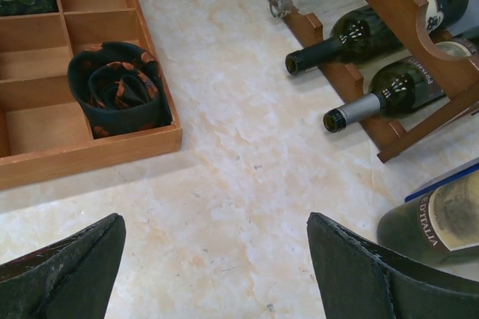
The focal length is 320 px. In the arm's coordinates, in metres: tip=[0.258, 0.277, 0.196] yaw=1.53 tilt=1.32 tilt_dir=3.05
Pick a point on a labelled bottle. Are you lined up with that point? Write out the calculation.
Labelled bottle: pixel (466, 223)
Going straight down, the gripper lands at: (180, 276)
Error right in the image ≈ 0.219 m
Error up in the image ≈ 0.030 m
Image right, in the arm's axes = (cos(yaw), sin(yaw)) = (cos(1.53), sin(1.53)) = (0.041, 0.999)
Image up, in the arm's axes = (-sin(yaw), cos(yaw)) = (-0.999, 0.041)
Move = error right × image right + error up × image up = 0.219 × (0.041, 0.999) + 0.030 × (-0.999, 0.041) = (-0.021, 0.220) m
New position = tip + move = (0.258, 0.277) + (-0.021, 0.220) = (0.237, 0.497) m
Distance to move = √((-0.021)² + 0.220²) = 0.221 m
Lined up (within 0.02 m)? 0.221 ≥ 0.02, so no
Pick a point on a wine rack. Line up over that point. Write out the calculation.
Wine rack: pixel (474, 87)
Going straight down, the gripper lands at: (180, 276)
Error right in the image ≈ 0.248 m
Error up in the image ≈ 0.155 m
Image right, in the arm's axes = (cos(yaw), sin(yaw)) = (cos(1.53), sin(1.53)) = (0.041, 0.999)
Image up, in the arm's axes = (-sin(yaw), cos(yaw)) = (-0.999, 0.041)
Move = error right × image right + error up × image up = 0.248 × (0.041, 0.999) + 0.155 × (-0.999, 0.041) = (-0.145, 0.254) m
New position = tip + move = (0.258, 0.277) + (-0.145, 0.254) = (0.113, 0.531) m
Distance to move = √((-0.145)² + 0.254²) = 0.292 m
Lined up already (within 0.02 m)? 0.292 ≥ 0.02, so no
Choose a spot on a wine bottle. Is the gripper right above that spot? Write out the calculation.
Wine bottle: pixel (403, 87)
Going straight down, the gripper lands at: (180, 276)
Error right in the image ≈ 0.256 m
Error up in the image ≈ 0.224 m
Image right, in the arm's axes = (cos(yaw), sin(yaw)) = (cos(1.53), sin(1.53)) = (0.041, 0.999)
Image up, in the arm's axes = (-sin(yaw), cos(yaw)) = (-0.999, 0.041)
Move = error right × image right + error up × image up = 0.256 × (0.041, 0.999) + 0.224 × (-0.999, 0.041) = (-0.213, 0.265) m
New position = tip + move = (0.258, 0.277) + (-0.213, 0.265) = (0.045, 0.542) m
Distance to move = √((-0.213)² + 0.265²) = 0.340 m
Lined up (within 0.02 m)? 0.340 ≥ 0.02, so no
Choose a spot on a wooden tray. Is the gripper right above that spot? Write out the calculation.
Wooden tray: pixel (5, 134)
Going straight down, the gripper lands at: (180, 276)
Error right in the image ≈ -0.186 m
Error up in the image ≈ 0.130 m
Image right, in the arm's axes = (cos(yaw), sin(yaw)) = (cos(1.53), sin(1.53)) = (0.041, 0.999)
Image up, in the arm's axes = (-sin(yaw), cos(yaw)) = (-0.999, 0.041)
Move = error right × image right + error up × image up = -0.186 × (0.041, 0.999) + 0.130 × (-0.999, 0.041) = (-0.137, -0.180) m
New position = tip + move = (0.258, 0.277) + (-0.137, -0.180) = (0.121, 0.097) m
Distance to move = √((-0.137)² + (-0.180)²) = 0.226 m
Lined up (within 0.02 m)? 0.226 ≥ 0.02, so no
